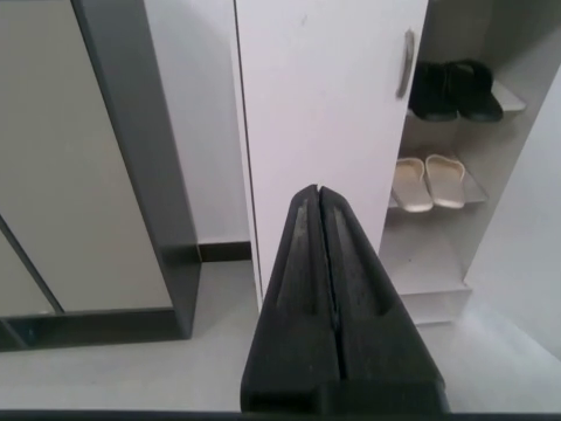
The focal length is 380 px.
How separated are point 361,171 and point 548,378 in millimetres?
642

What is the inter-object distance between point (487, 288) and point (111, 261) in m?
0.74

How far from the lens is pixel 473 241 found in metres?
0.79

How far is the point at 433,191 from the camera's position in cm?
72.8

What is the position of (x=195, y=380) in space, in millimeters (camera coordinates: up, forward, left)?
(-363, 811, 180)

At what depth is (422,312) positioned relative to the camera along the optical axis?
34.08 inches

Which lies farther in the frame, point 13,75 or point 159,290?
point 159,290

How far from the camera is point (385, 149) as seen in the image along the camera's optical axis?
590 millimetres

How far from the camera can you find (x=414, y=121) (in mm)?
837

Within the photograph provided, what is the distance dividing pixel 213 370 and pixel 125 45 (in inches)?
25.66

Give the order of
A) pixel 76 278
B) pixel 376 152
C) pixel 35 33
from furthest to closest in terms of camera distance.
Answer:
pixel 76 278 → pixel 376 152 → pixel 35 33

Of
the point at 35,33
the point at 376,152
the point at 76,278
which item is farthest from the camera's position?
the point at 76,278

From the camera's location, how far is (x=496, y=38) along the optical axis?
68.6cm

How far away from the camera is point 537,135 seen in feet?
1.95

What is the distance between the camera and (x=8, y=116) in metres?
0.53

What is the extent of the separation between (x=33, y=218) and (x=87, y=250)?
0.10 m

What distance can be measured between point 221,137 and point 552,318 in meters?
0.73

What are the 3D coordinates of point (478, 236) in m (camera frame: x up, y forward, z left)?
(-0.054, 0.763, -0.404)

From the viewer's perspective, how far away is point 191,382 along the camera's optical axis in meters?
0.81

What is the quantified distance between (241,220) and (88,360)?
18.52 inches

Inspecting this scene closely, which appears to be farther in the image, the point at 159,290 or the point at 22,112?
the point at 159,290

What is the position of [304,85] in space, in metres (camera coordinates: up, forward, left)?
(0.171, 0.524, -0.034)
